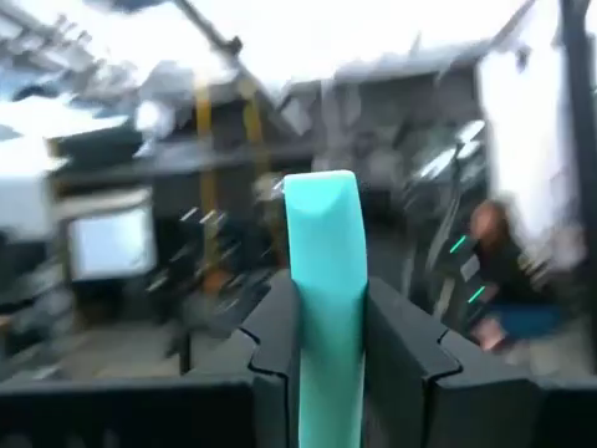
Operator: Is the handle located at (326,249) more than 0.21 m from where the picture was taken?
Robot: no
Operator: Is the spot at pixel (18,355) more than 9 m from where the picture was taken?
Robot: no
Operator: Is the spot at pixel (151,143) more than 9 m from where the picture was taken?
Robot: no
